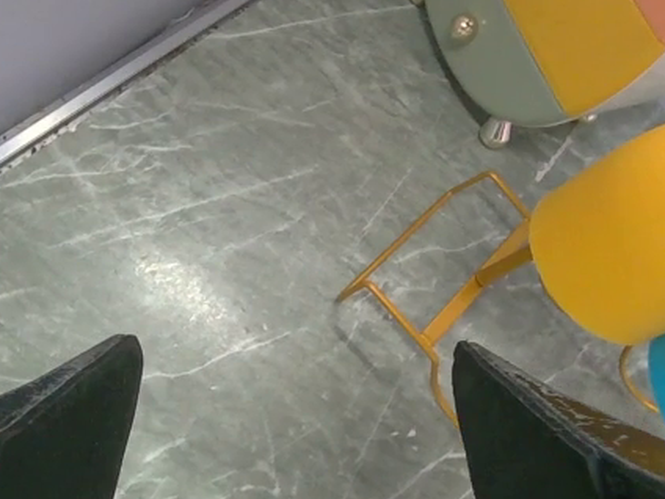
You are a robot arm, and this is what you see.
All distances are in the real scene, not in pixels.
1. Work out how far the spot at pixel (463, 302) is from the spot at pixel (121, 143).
26.2 centimetres
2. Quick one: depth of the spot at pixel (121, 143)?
41.6 centimetres
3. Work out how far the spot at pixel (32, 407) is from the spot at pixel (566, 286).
22.9 centimetres
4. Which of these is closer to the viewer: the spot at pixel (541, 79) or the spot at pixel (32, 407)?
the spot at pixel (32, 407)
